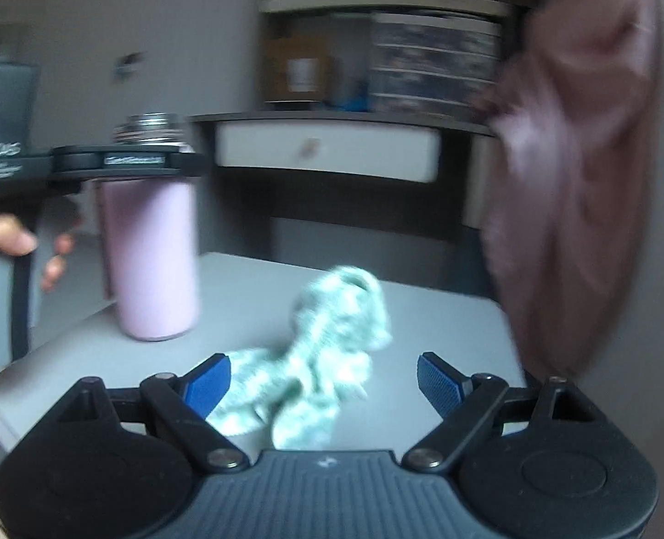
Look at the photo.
Estimate the true distance between the spot at 439,385 and the spot at 516,257.
Answer: 28.7 in.
Quick sanity check: the spot at 516,257 more than 50 in out from the camera?
Answer: No.
Check if the spot at 418,230 is closer to camera than the spot at 91,125.
Answer: Yes.
In terms of depth, which comes first from the camera: the spot at 211,19 or the spot at 439,385?
Answer: The spot at 439,385.
Along the viewing direction, how far away is the spot at 555,130?
Answer: 23.9 in.
Estimate the real-world distance between the spot at 91,125 and the spot at 179,276.
Answer: 100.3 in.
Is the camera more than 7 in away from the spot at 179,276?
Answer: Yes.
